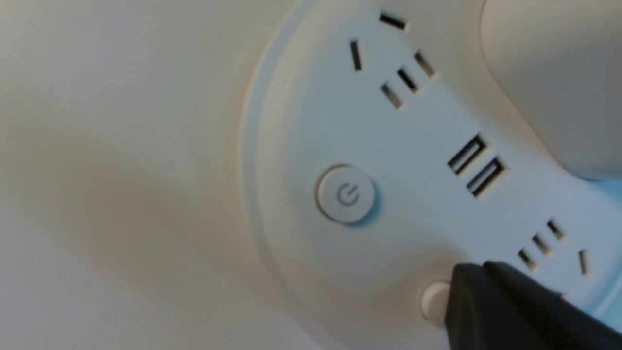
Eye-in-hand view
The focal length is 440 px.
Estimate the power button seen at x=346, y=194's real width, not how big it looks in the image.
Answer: About 0.016 m
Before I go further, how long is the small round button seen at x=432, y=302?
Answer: About 0.011 m
